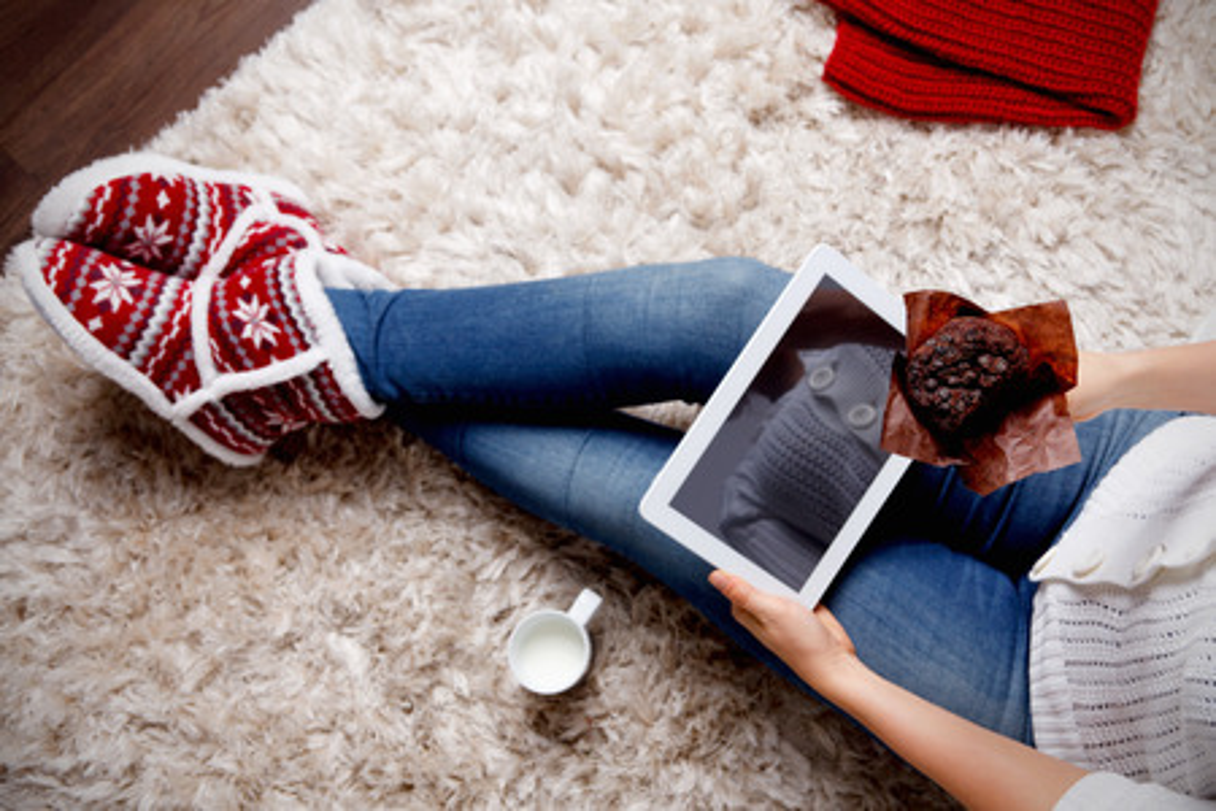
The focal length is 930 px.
Operator: Which object has the greater depth, the white tablet at (793,436) or pixel (966,239)? Use a full sentence.
Robot: Depth comparison of the white tablet at (793,436) and pixel (966,239): the farther is pixel (966,239).
Operator: Which object has the greater depth, the blue jeans at (598,455) or pixel (768,217)? Use a full sentence.
Robot: Depth comparison of the blue jeans at (598,455) and pixel (768,217): the farther is pixel (768,217).
Operator: Which object has the greater depth, the chocolate chip muffin at (968,377) or the white mug at (552,647)? Use a full sentence.
Robot: Depth comparison of the chocolate chip muffin at (968,377) and the white mug at (552,647): the farther is the white mug.
Operator: How much distance separates the camera from pixel (287,525) (millimetres)? Use a full sentence.
Robot: Pixel (287,525) lies at roughly 829 millimeters from the camera.
Operator: What's the z-distance of pixel (417,306) from the camera (millimetres)? Use a full sentence.
Robot: Pixel (417,306) lies at roughly 740 millimeters from the camera.
Operator: dist the white mug at (552,647) to the chocolate chip muffin at (968,377) (millimetres)? Use a full sentence.
Robot: The real-world distance between the white mug at (552,647) and the chocolate chip muffin at (968,377) is approximately 422 millimeters.
